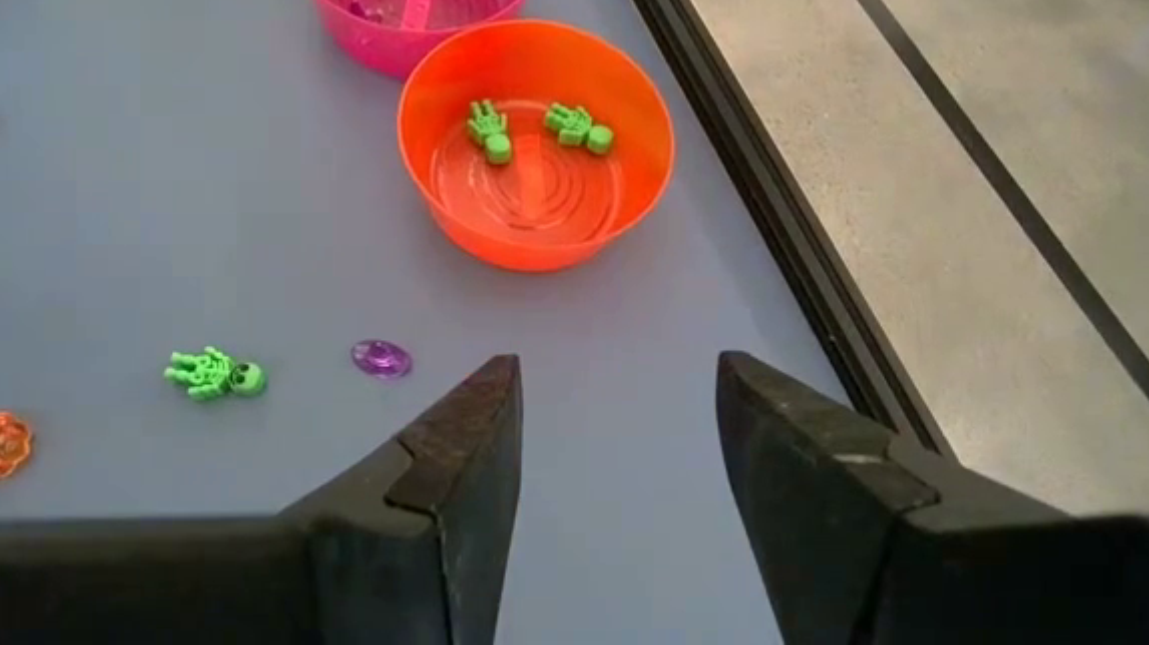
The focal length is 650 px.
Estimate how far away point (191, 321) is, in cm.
26.4
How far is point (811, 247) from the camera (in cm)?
31.2
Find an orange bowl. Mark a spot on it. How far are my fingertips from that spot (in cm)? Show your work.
Where the fingertips would meet: at (619, 391), depth ~ 10.9 cm
Orange bowl: at (540, 135), depth ~ 32.5 cm
Forward = object depth - fingertip depth = 32.5 - 10.9 = 21.6 cm
Right of the fingertips ~ -1.8 cm
Down from the fingertips ~ -9.1 cm
Distance = sqrt(forward**2 + right**2 + down**2) = sqrt(21.6**2 + (-1.8)**2 + (-9.1)**2) = 23.5 cm
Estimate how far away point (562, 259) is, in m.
0.279
